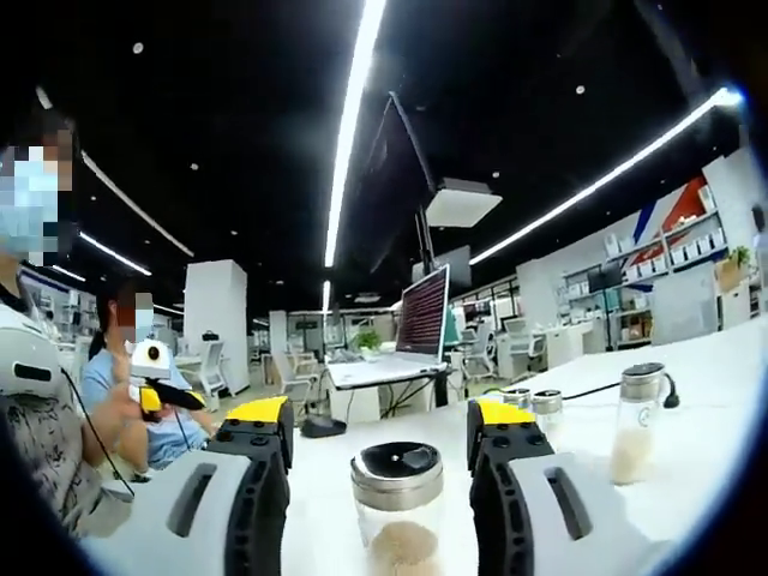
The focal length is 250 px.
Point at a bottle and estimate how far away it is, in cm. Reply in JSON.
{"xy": [396, 474], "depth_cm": 10.5}
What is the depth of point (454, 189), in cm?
282.5
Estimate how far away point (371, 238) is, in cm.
97.6
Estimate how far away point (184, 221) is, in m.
2.869
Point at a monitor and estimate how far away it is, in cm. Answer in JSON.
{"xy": [425, 299], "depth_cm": 72.4}
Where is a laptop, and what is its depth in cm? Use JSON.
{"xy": [417, 357], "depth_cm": 68.6}
